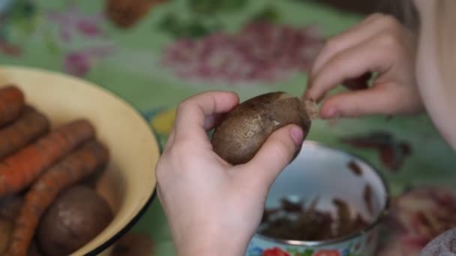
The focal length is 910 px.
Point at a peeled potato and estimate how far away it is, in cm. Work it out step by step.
Position in the image: (257, 125)
Opposite edges: (214, 148), (301, 101)
Size in pixels = √((301 - 214)² + (148 - 101)²) = 99 px
True size ≈ 7.0 cm
Distance = focal length × true size / size in pixels = 910 × 7.0 / 99 = 64.3 cm
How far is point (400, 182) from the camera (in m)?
0.831
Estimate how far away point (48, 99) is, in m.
0.834
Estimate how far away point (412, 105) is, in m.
0.770
